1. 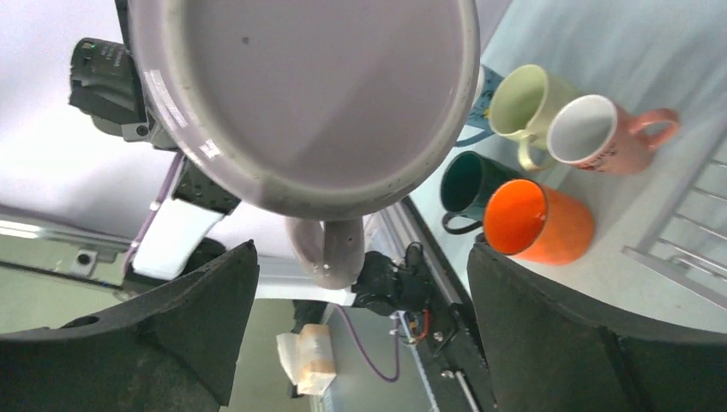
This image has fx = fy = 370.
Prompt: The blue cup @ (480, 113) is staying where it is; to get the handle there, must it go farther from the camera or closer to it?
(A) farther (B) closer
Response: (A)

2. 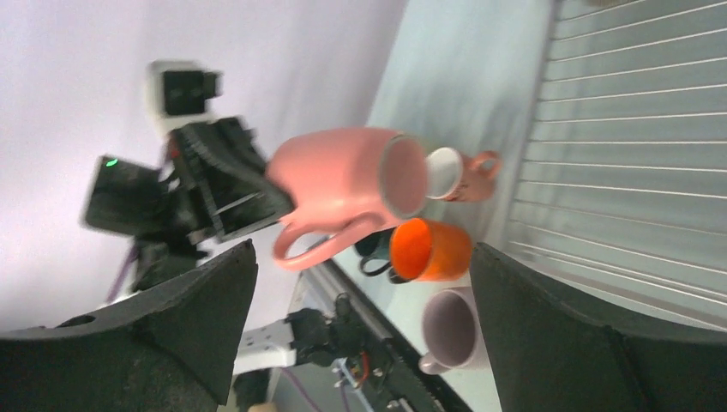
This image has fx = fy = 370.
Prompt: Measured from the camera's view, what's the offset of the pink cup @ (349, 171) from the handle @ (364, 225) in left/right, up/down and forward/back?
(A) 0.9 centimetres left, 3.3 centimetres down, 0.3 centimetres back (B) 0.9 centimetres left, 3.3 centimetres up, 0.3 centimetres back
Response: (B)

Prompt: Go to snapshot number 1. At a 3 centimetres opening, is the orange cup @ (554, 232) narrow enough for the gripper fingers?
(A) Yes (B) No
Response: (B)

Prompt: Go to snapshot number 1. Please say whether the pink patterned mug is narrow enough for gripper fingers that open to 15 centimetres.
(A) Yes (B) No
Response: (A)

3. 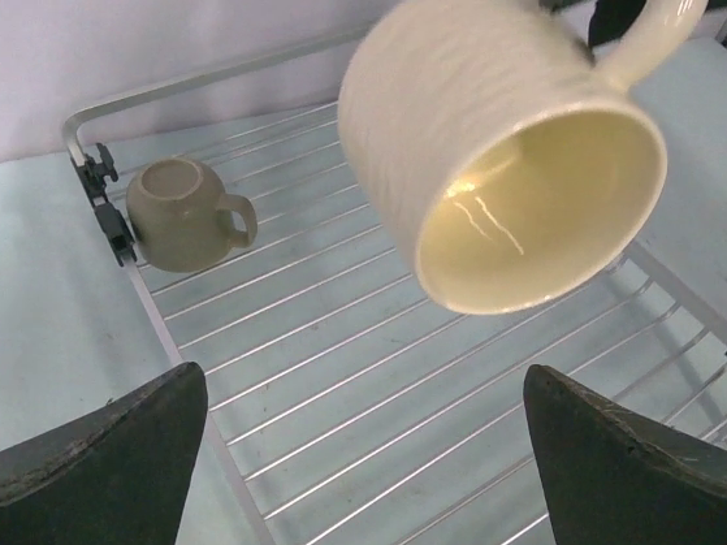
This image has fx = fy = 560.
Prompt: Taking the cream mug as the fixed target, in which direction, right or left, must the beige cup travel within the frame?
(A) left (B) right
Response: (B)

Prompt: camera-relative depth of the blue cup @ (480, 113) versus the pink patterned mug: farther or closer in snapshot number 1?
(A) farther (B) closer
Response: (A)

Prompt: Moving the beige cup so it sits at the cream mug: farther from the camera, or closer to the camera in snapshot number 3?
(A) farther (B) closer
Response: (B)

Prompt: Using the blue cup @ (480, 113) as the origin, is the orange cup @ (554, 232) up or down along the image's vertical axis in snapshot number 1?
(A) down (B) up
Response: (A)

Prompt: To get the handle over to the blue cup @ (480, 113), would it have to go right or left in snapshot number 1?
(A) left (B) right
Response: (A)

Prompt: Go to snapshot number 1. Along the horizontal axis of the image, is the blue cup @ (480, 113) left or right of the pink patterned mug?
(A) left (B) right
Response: (A)

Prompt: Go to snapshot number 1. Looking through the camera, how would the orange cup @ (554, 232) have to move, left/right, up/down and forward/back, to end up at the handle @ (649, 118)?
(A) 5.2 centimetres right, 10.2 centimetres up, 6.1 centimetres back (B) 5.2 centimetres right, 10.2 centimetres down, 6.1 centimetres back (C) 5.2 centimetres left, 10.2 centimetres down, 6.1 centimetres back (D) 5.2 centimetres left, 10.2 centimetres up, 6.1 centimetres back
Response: (A)

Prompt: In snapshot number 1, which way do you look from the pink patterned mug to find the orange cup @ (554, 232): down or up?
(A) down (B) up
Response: (A)

